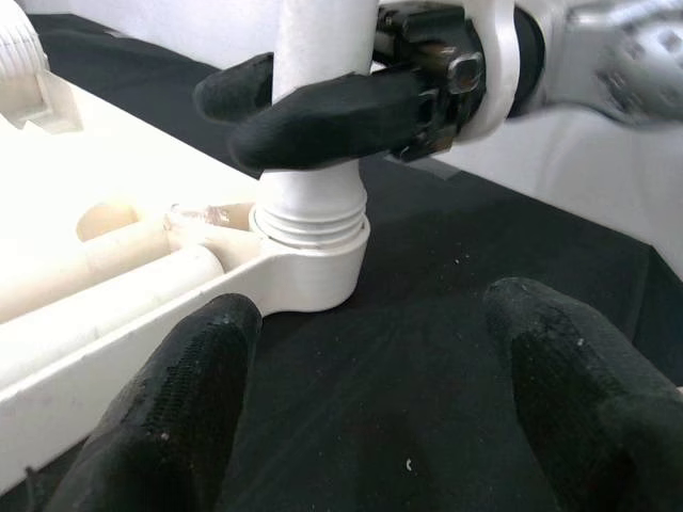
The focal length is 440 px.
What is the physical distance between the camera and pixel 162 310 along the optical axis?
0.566ft

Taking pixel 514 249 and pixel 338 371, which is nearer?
pixel 338 371

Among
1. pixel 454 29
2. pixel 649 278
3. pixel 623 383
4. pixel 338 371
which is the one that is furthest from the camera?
pixel 649 278

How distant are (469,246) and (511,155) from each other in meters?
0.121

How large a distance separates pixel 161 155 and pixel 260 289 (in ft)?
0.495

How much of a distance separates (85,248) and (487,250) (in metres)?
0.250

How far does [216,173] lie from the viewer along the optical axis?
269 mm

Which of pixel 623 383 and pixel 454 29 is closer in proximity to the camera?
pixel 623 383

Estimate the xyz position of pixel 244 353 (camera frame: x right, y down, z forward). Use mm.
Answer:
(-19, 19, 85)

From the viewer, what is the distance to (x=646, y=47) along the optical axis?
0.178m

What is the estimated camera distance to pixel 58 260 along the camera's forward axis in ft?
0.683

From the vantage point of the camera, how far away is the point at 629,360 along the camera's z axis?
0.065 metres

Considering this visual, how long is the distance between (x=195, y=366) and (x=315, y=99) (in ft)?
0.303

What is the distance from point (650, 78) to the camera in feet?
0.596

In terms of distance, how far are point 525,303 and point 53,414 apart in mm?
157

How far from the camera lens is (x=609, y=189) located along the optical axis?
13.65 inches

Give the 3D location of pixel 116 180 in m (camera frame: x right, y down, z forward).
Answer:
(-0.157, -0.052, 0.301)

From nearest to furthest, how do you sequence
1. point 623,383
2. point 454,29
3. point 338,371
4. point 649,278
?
point 623,383
point 454,29
point 338,371
point 649,278

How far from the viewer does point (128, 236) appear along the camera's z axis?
22.6 centimetres

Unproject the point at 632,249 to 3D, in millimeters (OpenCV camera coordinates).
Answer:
(225, -6, 339)

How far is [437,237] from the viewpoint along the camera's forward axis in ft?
1.047

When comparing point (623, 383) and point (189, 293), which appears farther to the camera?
point (189, 293)

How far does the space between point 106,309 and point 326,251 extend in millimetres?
101
